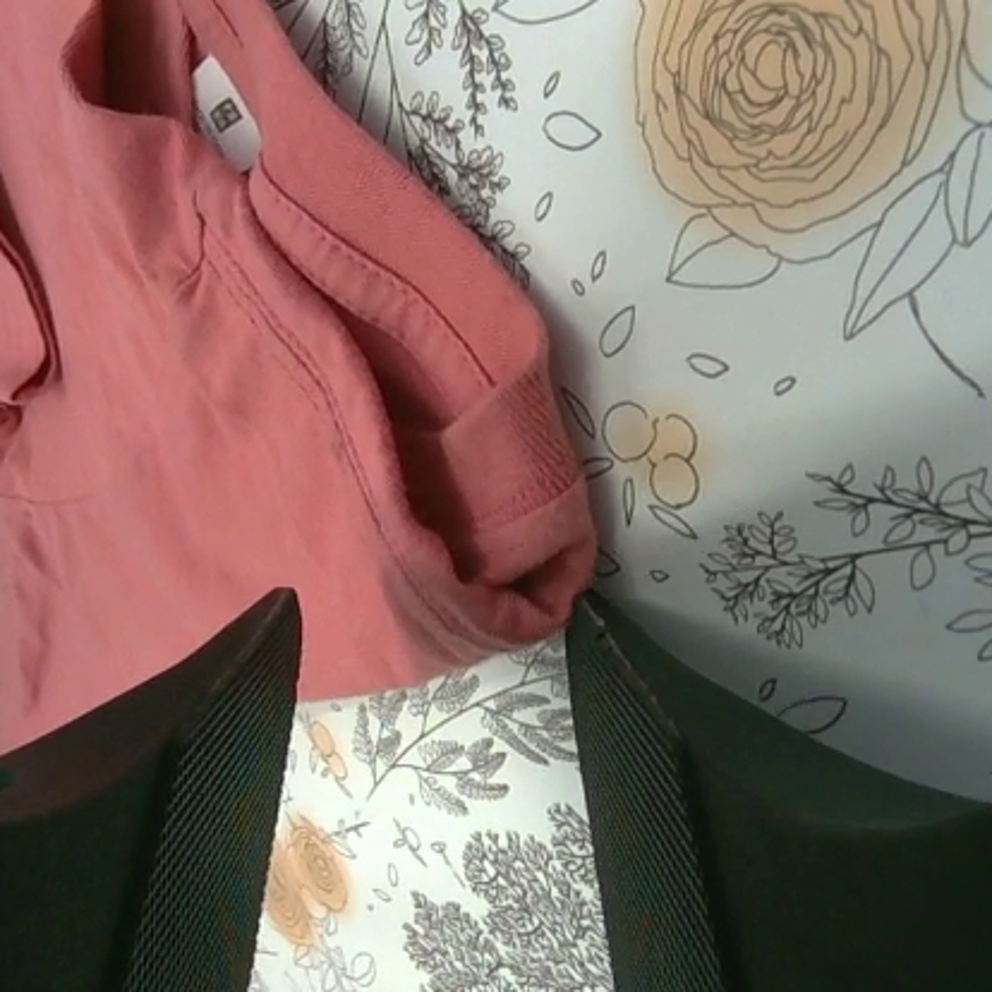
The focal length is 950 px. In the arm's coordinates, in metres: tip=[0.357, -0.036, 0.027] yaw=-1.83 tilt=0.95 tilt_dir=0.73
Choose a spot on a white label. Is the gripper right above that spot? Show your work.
White label: pixel (226, 118)
Spot straight below the gripper: (435, 607)
Gap right in the picture ≈ -0.078 m
Gap up in the picture ≈ 0.070 m
Picture right, in the arm's axes = (cos(yaw), sin(yaw)) = (cos(-1.83), sin(-1.83)) = (-0.256, -0.967)
Picture up, in the arm's axes = (-sin(yaw), cos(yaw)) = (0.967, -0.256)
Move = gap right × picture right + gap up × picture up = -0.078 × (-0.256, -0.967) + 0.070 × (0.967, -0.256) = (0.088, 0.058) m
Goal = tip + move = (0.357, -0.036) + (0.088, 0.058) = (0.445, 0.022) m
Length of the move = √(0.088² + 0.058²) = 0.105 m
Lined up (within 0.02 m)? 0.105 ≥ 0.02, so no
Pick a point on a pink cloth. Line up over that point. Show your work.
Pink cloth: pixel (183, 386)
Spot straight below the gripper: (435, 607)
Gap right in the picture ≈ -0.092 m
Gap up in the picture ≈ 0.014 m
Picture right, in the arm's axes = (cos(yaw), sin(yaw)) = (cos(-1.83), sin(-1.83)) = (-0.256, -0.967)
Picture up, in the arm's axes = (-sin(yaw), cos(yaw)) = (0.967, -0.256)
Move = gap right × picture right + gap up × picture up = -0.092 × (-0.256, -0.967) + 0.014 × (0.967, -0.256) = (0.037, 0.085) m
Goal = tip + move = (0.357, -0.036) + (0.037, 0.085) = (0.394, 0.049) m
Length of the move = √(0.037² + 0.085²) = 0.093 m
Lined up before the move (within 0.02 m)? 0.093 ≥ 0.02, so no
